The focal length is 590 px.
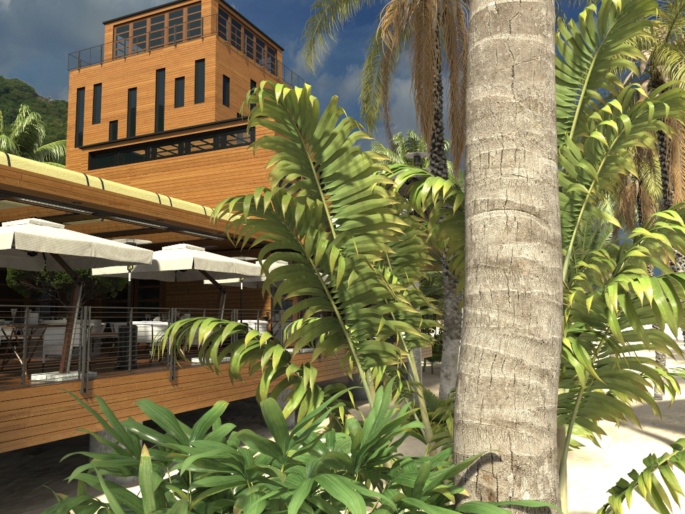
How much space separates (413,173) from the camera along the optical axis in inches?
150

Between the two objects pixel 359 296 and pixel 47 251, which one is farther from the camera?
pixel 47 251

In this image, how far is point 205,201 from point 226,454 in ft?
57.1

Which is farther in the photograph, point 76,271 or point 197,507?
point 76,271

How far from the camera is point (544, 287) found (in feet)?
7.64

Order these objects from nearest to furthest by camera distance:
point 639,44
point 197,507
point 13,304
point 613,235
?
point 197,507
point 639,44
point 13,304
point 613,235

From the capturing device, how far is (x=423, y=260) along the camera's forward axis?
20.5ft

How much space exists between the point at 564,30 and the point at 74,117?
34.0 meters

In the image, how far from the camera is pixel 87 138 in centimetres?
3275

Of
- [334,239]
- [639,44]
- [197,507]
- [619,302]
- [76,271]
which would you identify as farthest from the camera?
[76,271]

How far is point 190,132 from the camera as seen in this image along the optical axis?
19.5 meters

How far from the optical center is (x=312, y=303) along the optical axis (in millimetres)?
3881

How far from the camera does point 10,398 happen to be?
700cm

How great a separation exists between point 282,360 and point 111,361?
30.4 ft

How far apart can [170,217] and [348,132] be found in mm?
10078

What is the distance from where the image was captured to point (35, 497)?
343 inches

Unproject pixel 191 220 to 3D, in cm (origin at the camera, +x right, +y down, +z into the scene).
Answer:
(-347, -58, 1366)

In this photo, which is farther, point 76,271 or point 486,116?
point 76,271

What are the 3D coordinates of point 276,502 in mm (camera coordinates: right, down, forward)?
(-265, 1034, 2385)

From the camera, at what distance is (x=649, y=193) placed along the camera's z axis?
696 inches

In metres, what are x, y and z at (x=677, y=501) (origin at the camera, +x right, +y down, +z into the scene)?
(1.87, 1.43, 3.31)

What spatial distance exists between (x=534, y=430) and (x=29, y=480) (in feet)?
31.7

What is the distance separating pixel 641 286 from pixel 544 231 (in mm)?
866
